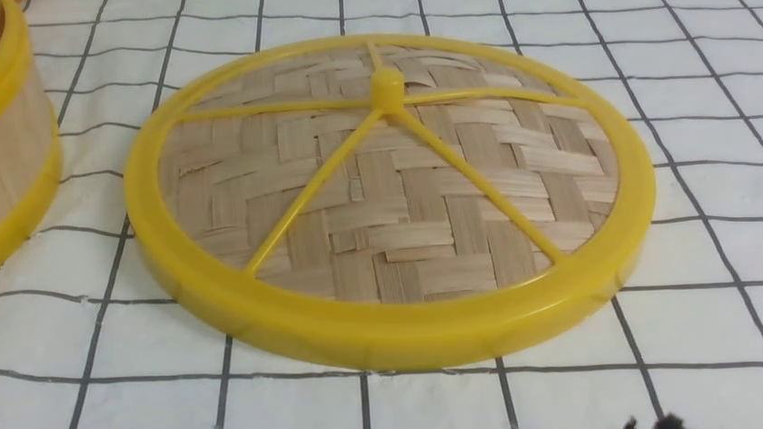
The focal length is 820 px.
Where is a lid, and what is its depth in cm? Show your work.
Position in the image: (392, 191)
Opposite edges: (126, 202), (655, 202)
Size in the image = 655 − 126 = 529 px
Real size ≈ 20.9 cm
Distance from the camera = focal length × real size ÷ size in the image = 820 × 20.9 ÷ 529 = 32.4 cm
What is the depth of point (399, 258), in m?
0.29
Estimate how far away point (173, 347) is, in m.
0.30
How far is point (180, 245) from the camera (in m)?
0.31
